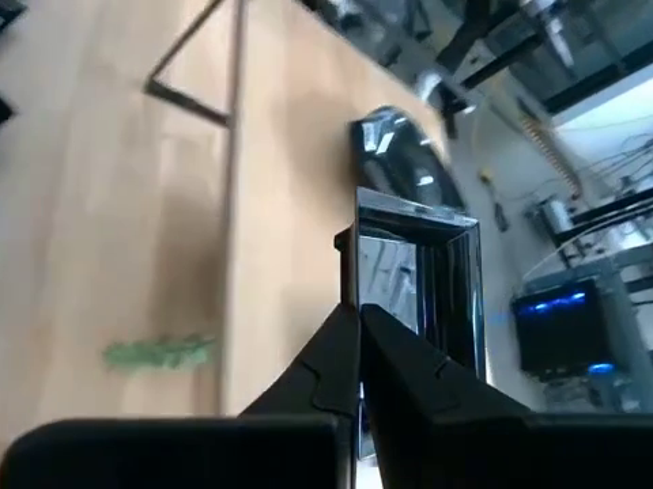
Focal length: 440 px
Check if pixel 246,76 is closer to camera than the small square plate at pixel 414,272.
no
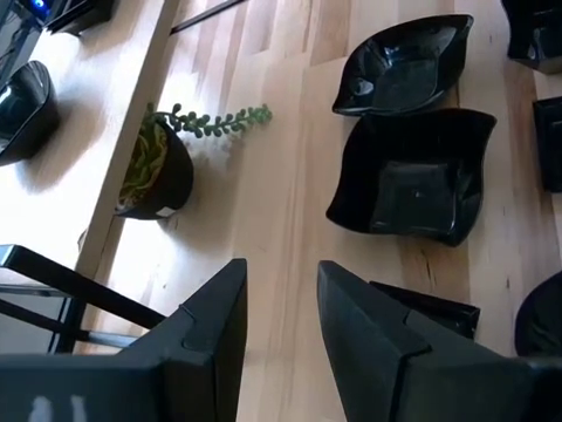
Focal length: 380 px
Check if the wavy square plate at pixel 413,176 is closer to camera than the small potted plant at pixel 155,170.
yes
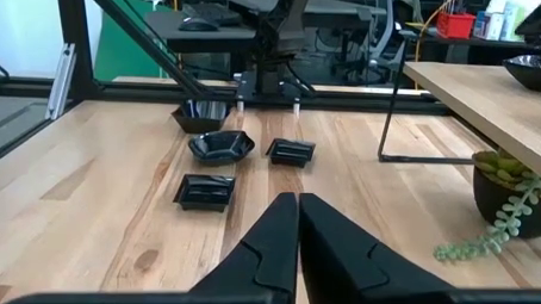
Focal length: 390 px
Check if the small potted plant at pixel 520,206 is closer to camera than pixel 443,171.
yes
